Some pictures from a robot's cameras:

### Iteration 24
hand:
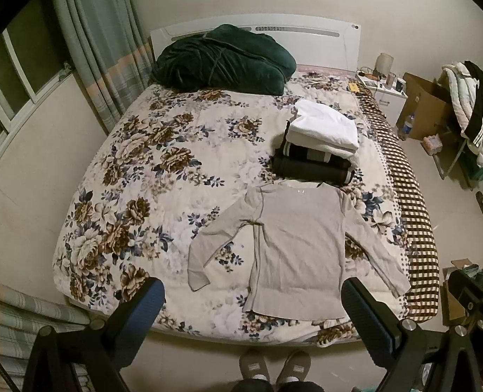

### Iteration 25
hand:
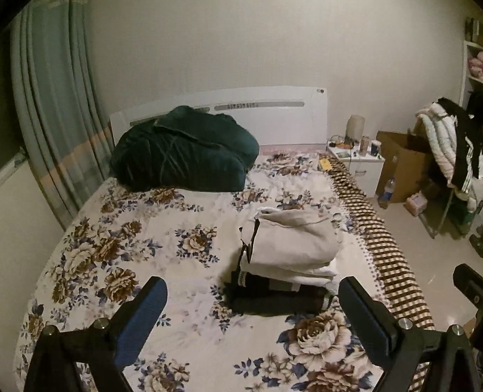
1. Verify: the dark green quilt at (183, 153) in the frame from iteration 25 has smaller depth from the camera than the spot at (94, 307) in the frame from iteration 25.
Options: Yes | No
No
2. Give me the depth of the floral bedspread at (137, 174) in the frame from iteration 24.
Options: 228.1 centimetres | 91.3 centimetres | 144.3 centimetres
91.3 centimetres
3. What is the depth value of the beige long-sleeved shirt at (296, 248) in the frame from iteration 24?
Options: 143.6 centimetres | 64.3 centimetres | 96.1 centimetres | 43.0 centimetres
64.3 centimetres
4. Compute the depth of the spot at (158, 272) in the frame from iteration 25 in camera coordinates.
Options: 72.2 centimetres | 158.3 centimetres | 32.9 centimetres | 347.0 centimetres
72.2 centimetres
